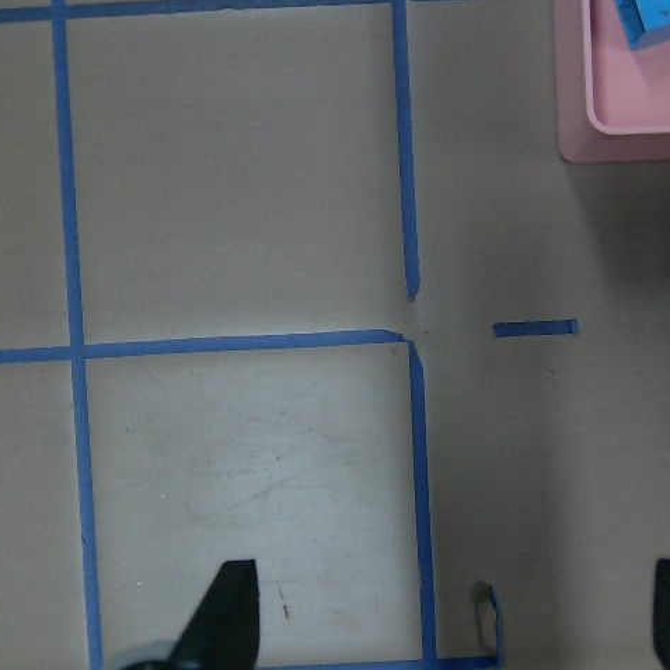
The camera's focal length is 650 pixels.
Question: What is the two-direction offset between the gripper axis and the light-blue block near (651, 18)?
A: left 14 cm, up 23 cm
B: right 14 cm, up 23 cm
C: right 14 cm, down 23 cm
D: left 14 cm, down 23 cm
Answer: B

